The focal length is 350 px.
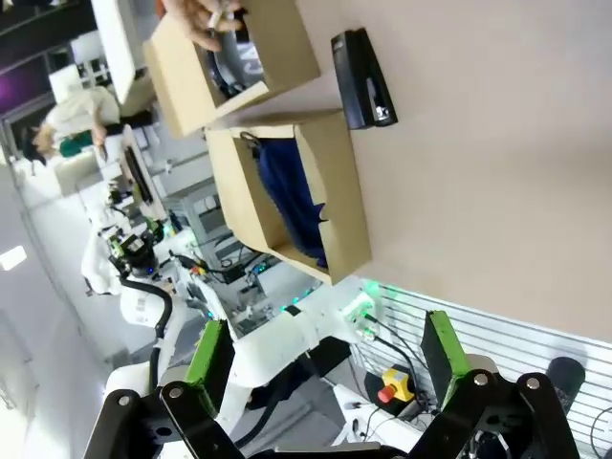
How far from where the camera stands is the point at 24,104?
415.6cm

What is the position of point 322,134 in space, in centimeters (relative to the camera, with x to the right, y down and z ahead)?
(2.1, -13.2, 43.2)

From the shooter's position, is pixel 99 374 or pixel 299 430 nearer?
pixel 299 430

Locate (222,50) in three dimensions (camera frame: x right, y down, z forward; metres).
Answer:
(-0.126, -0.282, 0.463)

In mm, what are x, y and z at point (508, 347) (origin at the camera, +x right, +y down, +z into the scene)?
(382, 207, 563)

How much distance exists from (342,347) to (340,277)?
201.2cm

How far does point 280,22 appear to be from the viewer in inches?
15.70

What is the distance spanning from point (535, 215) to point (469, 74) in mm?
151

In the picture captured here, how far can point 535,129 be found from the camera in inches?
10.02

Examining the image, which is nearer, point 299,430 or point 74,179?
point 299,430

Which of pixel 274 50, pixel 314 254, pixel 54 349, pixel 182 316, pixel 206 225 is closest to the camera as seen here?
pixel 274 50

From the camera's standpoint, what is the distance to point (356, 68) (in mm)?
347

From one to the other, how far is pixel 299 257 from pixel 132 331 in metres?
6.222

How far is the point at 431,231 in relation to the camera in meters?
0.422

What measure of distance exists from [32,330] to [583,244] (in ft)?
14.179

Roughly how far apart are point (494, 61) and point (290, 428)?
13.231 ft

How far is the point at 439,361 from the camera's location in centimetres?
11.3

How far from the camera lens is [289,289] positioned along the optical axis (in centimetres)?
252.7

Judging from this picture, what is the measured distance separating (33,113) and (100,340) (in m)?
4.164

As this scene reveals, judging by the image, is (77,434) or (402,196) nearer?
(402,196)

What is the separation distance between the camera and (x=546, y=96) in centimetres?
23.1

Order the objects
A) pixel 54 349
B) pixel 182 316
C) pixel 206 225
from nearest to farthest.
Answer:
pixel 182 316 < pixel 206 225 < pixel 54 349

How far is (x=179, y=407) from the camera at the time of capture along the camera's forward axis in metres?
0.088
